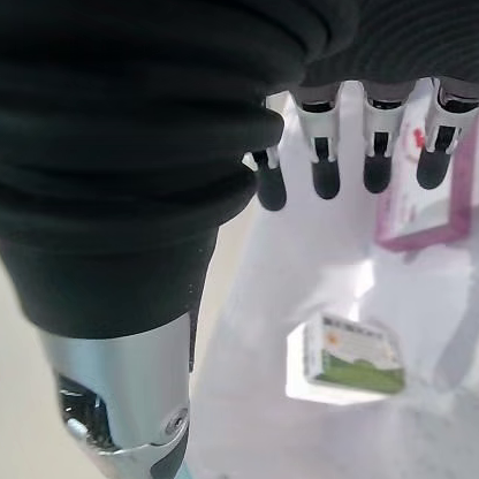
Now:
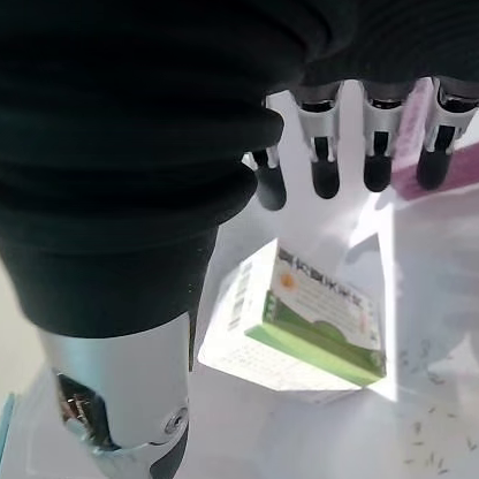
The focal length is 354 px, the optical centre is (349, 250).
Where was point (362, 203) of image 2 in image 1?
[358, 263]
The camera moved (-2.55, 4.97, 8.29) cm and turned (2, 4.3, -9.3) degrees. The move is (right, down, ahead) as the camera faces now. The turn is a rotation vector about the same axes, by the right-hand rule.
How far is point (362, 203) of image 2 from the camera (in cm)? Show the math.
Match in image 1: (358, 263)
Lens distortion: small
Corrected for the turn = (358, 263) rotated by (-2, -4.3, 9.3) degrees = (328, 274)
Disparity in y = 274 - 203 = 71 px
Pixels from centre = 274 - 250 = 24 px
Depth = (focal length * move down - pixels from centre * move ahead) / disparity = (354 * 4.97 - 24 * 8.29) / 71 = (1759.38 - 198.96) / 71 = 1560.42 / 71 = 22.0 cm
